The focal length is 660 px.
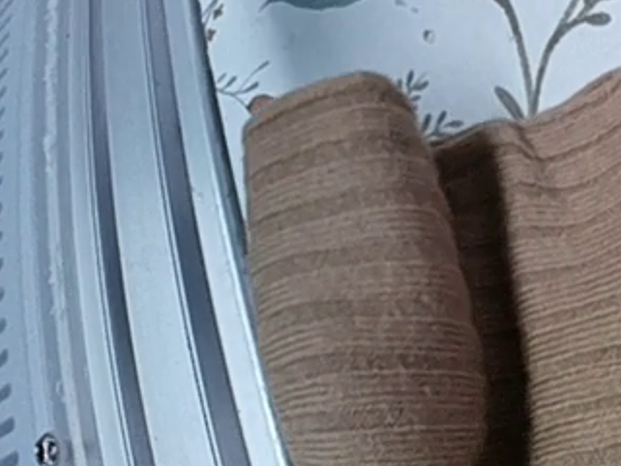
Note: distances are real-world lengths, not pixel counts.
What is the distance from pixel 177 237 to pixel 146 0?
8.5cm

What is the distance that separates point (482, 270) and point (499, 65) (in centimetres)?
4.1

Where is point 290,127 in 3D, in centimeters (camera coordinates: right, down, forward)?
(-0.3, -1.5, 9.4)

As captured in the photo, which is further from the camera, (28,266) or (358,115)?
(28,266)

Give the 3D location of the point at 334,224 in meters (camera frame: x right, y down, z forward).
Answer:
(0.003, -0.001, 0.087)

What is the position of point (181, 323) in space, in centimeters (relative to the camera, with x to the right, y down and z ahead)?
(-3.0, 2.1, 14.9)

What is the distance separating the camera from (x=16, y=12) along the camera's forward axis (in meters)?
0.262

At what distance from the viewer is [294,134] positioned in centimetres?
9.3

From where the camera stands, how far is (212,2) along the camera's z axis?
0.566 feet

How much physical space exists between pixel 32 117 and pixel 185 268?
11.0cm

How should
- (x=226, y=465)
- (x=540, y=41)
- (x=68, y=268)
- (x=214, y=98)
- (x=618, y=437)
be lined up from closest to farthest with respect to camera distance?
(x=618, y=437) → (x=540, y=41) → (x=226, y=465) → (x=214, y=98) → (x=68, y=268)

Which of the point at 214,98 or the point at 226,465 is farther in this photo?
the point at 214,98

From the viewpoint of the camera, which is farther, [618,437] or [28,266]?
[28,266]

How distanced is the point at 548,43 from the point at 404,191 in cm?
4.6

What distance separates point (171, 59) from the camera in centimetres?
17.7

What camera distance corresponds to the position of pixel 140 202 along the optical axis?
17.0cm

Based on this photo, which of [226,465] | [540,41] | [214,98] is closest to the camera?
[540,41]

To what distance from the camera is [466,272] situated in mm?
97

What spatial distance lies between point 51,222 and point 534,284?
0.503 ft

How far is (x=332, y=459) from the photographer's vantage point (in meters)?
0.079

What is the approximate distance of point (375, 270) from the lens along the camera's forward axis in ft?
0.271

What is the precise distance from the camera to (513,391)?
0.087 metres
